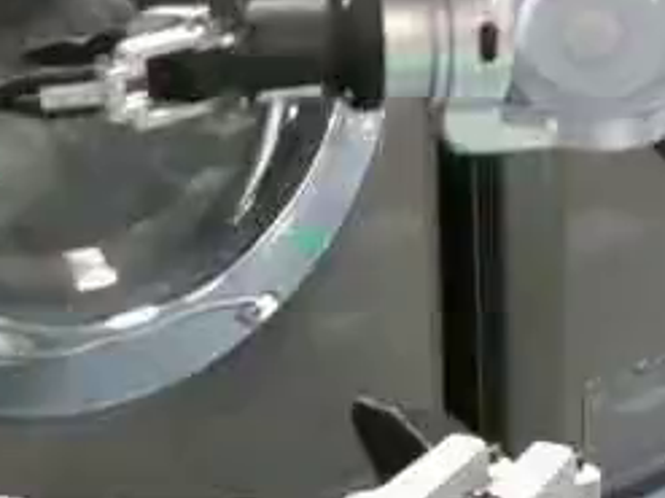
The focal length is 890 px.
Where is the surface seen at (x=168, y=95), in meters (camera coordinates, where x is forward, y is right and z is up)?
(0.402, -0.075, 0.071)

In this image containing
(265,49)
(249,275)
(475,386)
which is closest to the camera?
(265,49)

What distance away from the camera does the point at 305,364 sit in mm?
762

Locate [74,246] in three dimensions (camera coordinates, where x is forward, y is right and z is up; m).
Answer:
(0.606, -0.181, 0.001)

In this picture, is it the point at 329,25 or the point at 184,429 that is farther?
the point at 184,429

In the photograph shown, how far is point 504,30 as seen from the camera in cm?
41.6

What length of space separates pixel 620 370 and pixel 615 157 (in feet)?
0.689

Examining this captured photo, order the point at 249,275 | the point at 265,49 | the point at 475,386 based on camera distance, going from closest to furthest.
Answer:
1. the point at 265,49
2. the point at 249,275
3. the point at 475,386

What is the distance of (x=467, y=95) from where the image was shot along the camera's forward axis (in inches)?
16.89

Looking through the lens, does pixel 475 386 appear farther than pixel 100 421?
Yes

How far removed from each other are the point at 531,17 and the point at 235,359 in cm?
39.5

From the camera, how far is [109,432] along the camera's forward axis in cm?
65.6

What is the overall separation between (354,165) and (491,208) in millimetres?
204

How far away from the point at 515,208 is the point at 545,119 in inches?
16.13

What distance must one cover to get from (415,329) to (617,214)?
0.229 m

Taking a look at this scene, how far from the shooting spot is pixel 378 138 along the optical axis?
763 millimetres

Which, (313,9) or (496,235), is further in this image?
(496,235)

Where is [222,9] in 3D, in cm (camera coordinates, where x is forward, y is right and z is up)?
(63.7, -8.0, 17.4)

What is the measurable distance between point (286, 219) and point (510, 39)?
0.270 m

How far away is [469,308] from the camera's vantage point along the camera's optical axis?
0.885 meters

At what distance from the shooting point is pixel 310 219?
668mm

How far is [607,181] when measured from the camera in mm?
896

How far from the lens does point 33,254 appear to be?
0.586 m
